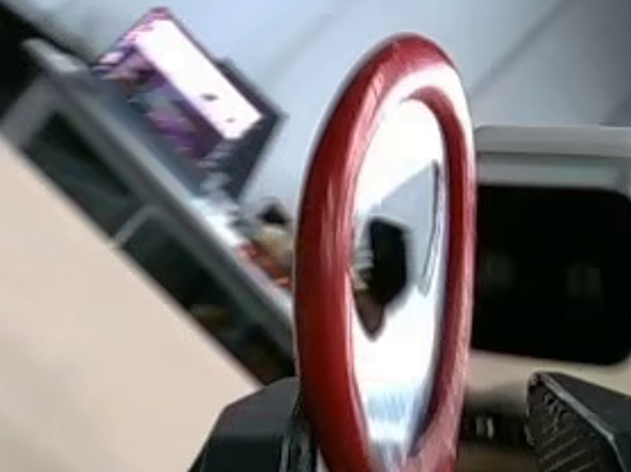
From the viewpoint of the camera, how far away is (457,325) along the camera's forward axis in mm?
126

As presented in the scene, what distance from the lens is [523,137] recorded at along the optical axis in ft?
0.557

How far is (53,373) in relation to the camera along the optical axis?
0.366 meters

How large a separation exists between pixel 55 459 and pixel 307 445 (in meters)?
0.257

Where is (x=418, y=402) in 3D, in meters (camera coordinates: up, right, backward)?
(-0.021, 0.013, -0.109)

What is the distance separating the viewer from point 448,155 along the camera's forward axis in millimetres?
111

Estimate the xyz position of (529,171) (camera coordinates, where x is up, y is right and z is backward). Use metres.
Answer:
(0.011, 0.039, -0.165)

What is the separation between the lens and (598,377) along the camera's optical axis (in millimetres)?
175

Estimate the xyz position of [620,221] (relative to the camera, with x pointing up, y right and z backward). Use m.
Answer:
(0.002, 0.054, -0.158)

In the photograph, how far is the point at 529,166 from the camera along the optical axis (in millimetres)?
165

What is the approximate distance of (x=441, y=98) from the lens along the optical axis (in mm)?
94

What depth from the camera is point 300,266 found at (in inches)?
2.98

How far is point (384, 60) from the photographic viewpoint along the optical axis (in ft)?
0.265

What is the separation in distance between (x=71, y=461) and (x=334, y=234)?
27.0 cm
